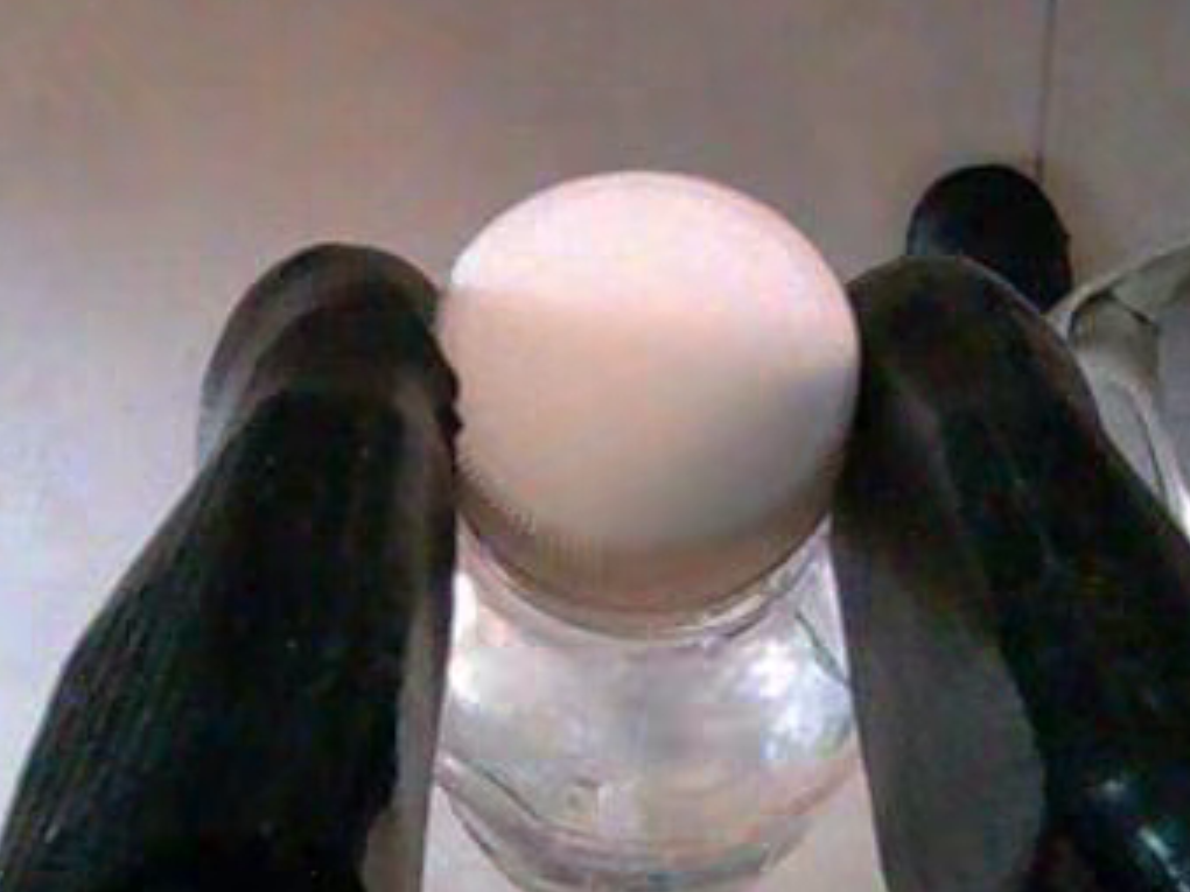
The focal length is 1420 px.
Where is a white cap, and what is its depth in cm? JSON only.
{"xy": [649, 334], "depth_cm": 8.9}
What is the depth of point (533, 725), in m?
0.112
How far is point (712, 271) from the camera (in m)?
0.090
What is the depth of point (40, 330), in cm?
70.2
